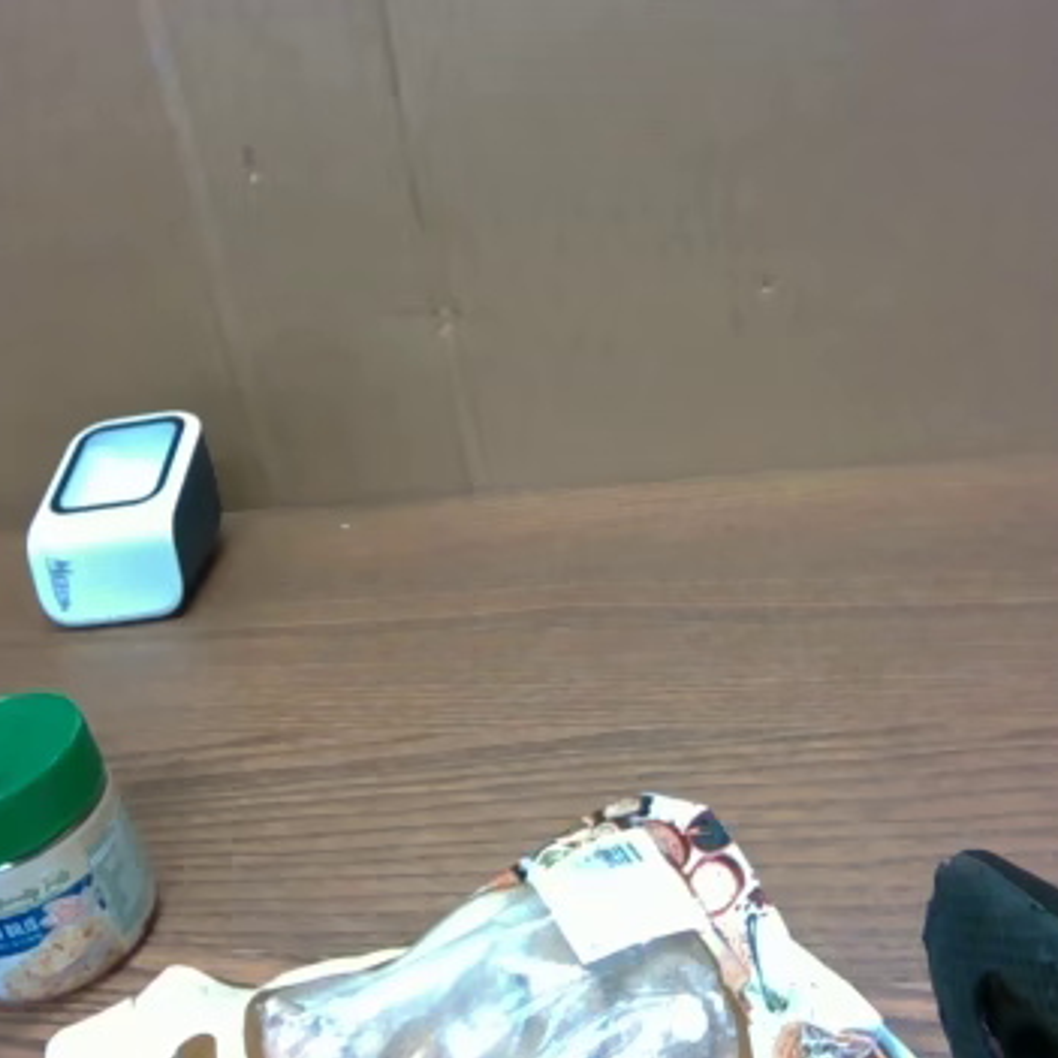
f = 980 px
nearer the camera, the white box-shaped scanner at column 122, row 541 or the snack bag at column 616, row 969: the snack bag
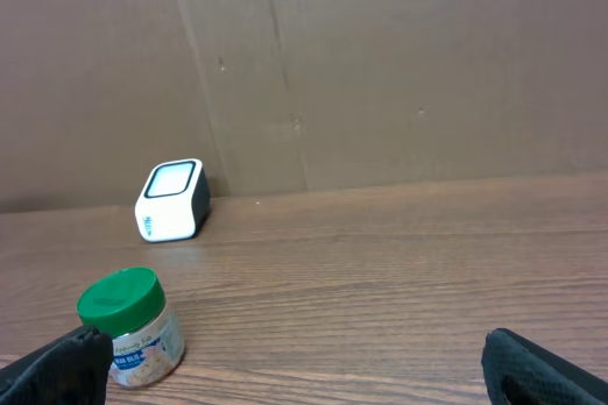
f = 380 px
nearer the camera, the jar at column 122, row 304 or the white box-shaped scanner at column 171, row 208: the jar
